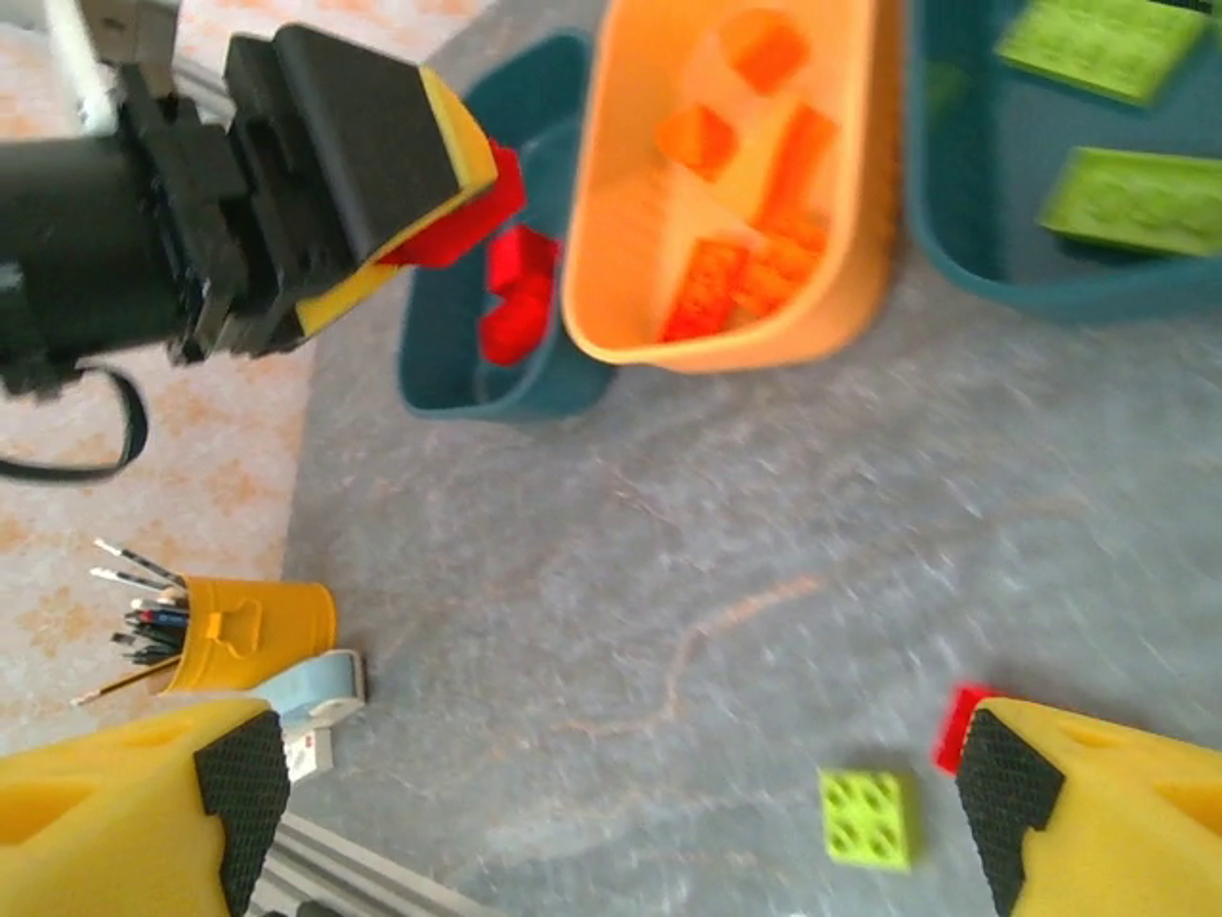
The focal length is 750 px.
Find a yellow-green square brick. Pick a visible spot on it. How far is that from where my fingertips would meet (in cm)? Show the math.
Where the fingertips would meet: pixel (621, 733), depth ~ 9.3 cm
Yellow-green square brick: pixel (871, 830), depth ~ 28.0 cm
Ahead = object depth - fingertip depth = 28.0 - 9.3 = 18.7 cm
Right of the fingertips ~ 9.5 cm
Down from the fingertips ~ 10.7 cm
Total distance = sqrt(ahead**2 + right**2 + down**2) = sqrt(18.7**2 + 9.5**2 + 10.7**2) = 23.5 cm
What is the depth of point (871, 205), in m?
0.299
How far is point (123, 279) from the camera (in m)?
0.186
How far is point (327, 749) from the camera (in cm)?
58.8
